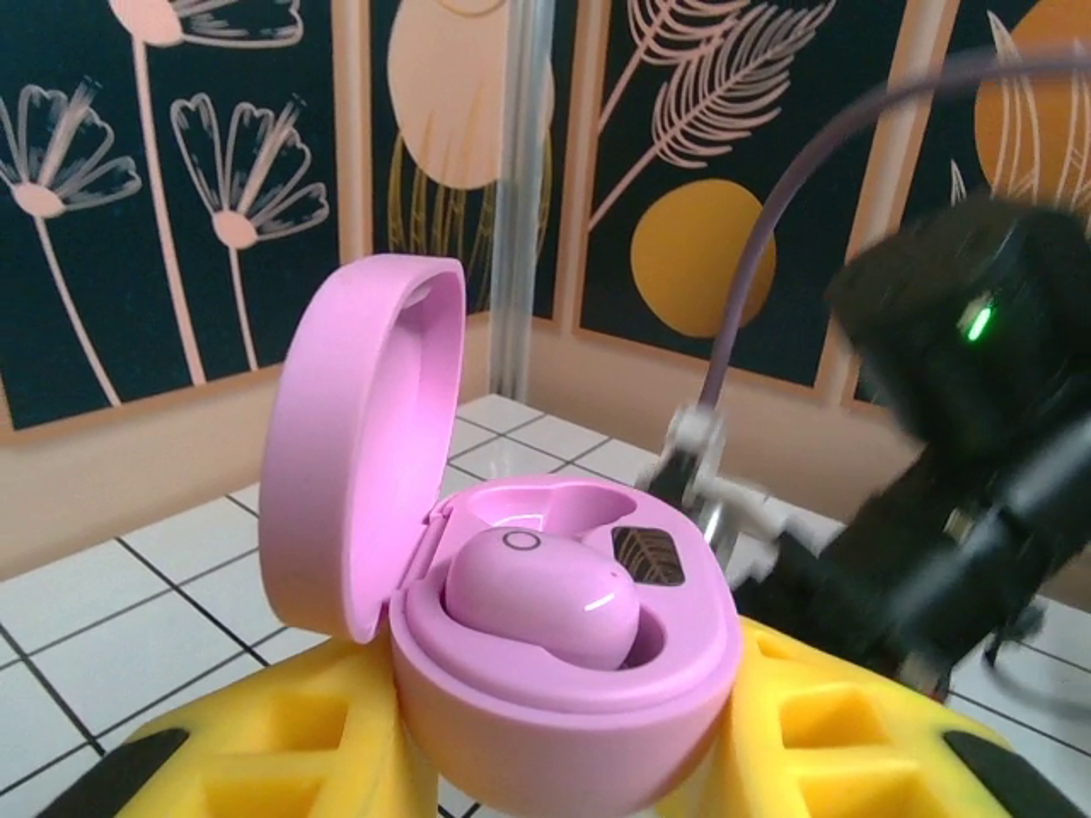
- What's the 3D distance the pink charging case at (536, 733) to the earbud at (529, 587)?
- 0.014 m.
- Can u tell how long the earbud is
- 0.021 m.
- Can you tell how far the lid is from the camera?
- 0.059 m.
- Depth reading at the earbud?
- 0.069 m.
- What depth would a depth sensor at the camera report for the pink charging case?
- 0.061 m.
